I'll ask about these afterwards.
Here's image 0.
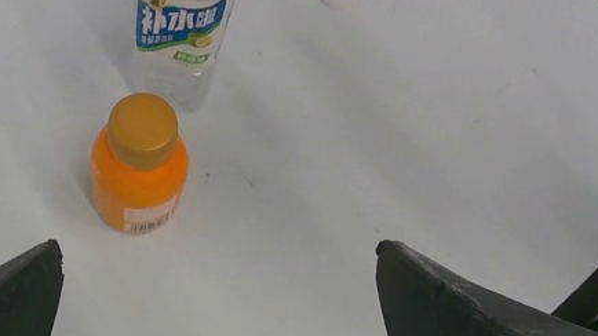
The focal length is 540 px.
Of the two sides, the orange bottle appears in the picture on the left.
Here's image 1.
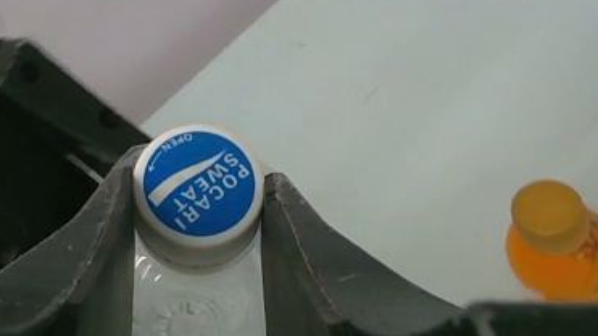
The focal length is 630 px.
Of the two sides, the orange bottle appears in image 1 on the right.
